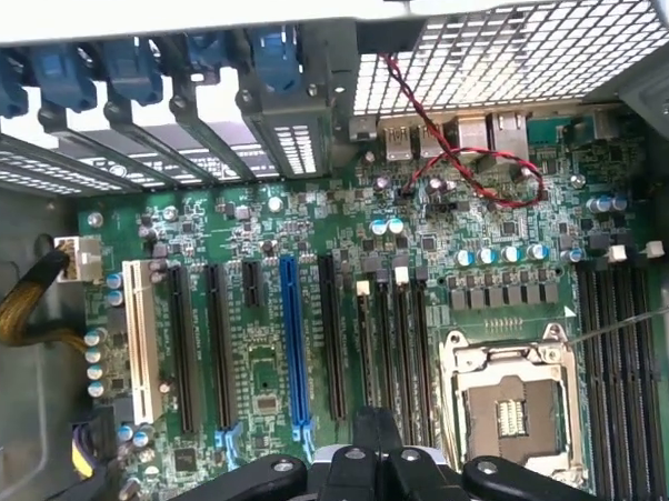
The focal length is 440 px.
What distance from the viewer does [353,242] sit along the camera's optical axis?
243 mm

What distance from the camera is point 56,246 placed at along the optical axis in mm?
218

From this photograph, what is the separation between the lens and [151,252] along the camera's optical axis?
0.24 m

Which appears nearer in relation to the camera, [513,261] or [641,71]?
[641,71]

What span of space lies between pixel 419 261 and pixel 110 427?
0.624 feet

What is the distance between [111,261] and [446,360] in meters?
0.19

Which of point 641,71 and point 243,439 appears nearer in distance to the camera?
point 641,71

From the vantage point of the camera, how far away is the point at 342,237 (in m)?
0.24

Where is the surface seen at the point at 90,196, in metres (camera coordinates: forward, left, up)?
(0.241, 0.135, 0.030)

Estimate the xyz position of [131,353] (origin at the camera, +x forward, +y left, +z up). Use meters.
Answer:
(0.226, 0.105, -0.054)

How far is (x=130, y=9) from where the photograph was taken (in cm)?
9.3

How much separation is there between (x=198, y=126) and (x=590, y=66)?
0.496ft

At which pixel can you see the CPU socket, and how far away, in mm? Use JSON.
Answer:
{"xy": [507, 410], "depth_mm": 239}

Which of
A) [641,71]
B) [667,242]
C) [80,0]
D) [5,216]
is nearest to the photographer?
[80,0]

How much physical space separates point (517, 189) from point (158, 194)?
20.0 centimetres

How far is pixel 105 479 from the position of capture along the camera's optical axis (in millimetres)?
187

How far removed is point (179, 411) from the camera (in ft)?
0.77

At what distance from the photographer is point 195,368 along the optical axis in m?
0.24
